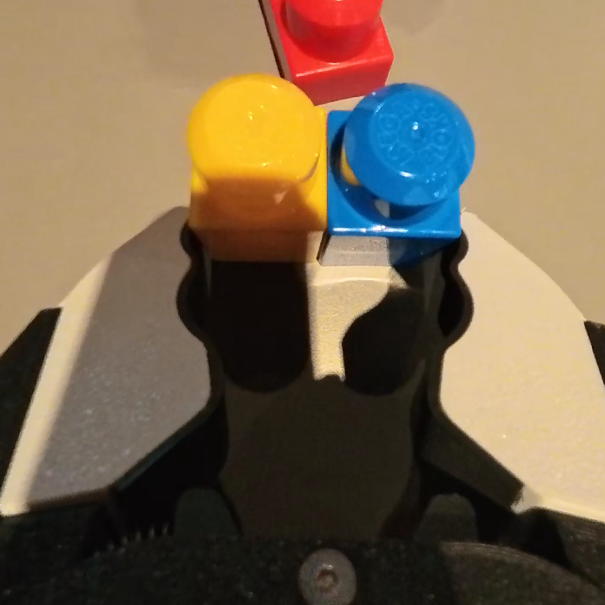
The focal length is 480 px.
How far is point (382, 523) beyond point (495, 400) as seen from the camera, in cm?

6.6 centimeters

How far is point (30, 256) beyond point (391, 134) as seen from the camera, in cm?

5.3 centimeters

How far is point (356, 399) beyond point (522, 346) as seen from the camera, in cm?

6.1 centimeters

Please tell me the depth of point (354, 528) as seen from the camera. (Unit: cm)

13.9 centimeters

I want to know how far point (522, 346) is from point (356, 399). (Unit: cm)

6.8 centimeters

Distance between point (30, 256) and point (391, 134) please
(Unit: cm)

11.2 centimeters

